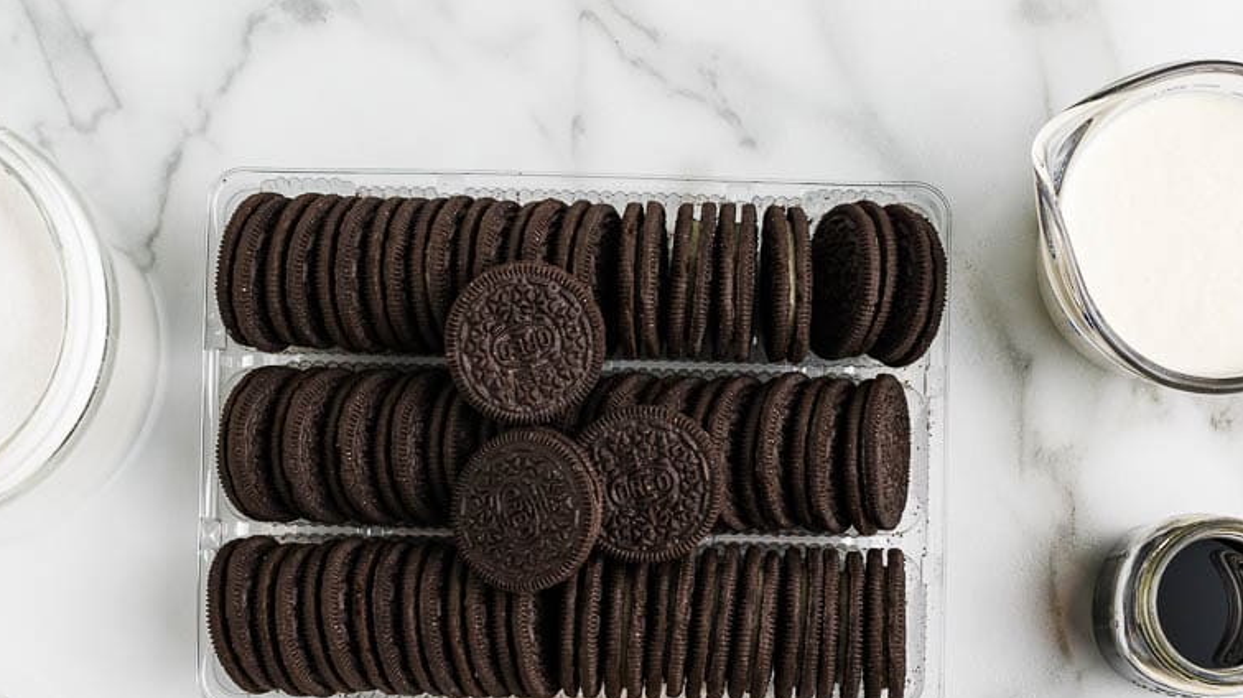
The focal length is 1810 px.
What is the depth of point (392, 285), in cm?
49.2
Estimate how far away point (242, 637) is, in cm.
50.4
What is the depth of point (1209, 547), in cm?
51.5
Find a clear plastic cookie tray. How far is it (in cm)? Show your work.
Location: (619, 193)
Edge pixels: (204, 389), (940, 502)
Span in the image = sqrt((940 - 204)^2 + (502 - 389)^2) = 745 px
Physical span: about 21.8 cm
Depth = focal length * physical span / span in the image = 1810 * 21.8 / 745 = 53.0 cm
